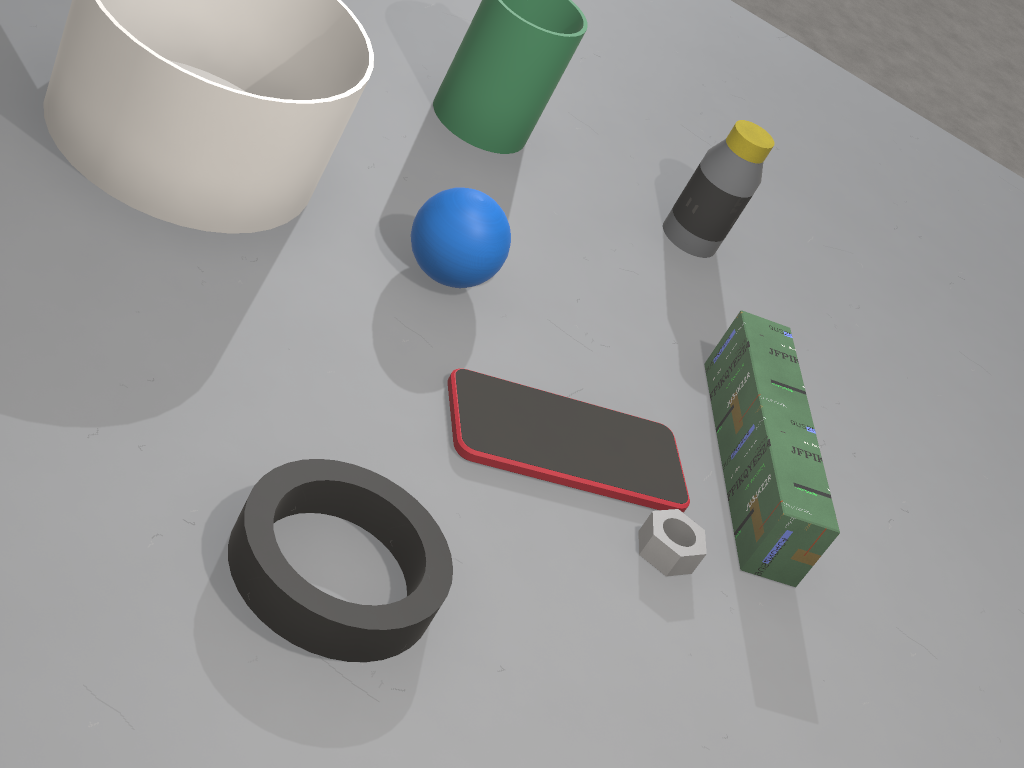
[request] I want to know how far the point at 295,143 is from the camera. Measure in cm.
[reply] 92.6 cm
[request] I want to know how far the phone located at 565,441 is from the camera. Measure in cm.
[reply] 93.4 cm
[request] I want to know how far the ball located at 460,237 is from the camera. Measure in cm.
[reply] 96.8 cm
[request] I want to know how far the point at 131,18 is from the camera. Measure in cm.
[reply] 101.6 cm
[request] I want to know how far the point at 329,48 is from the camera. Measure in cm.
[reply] 101.7 cm
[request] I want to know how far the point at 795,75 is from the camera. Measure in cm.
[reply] 147.1 cm
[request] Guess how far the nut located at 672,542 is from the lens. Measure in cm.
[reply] 89.6 cm
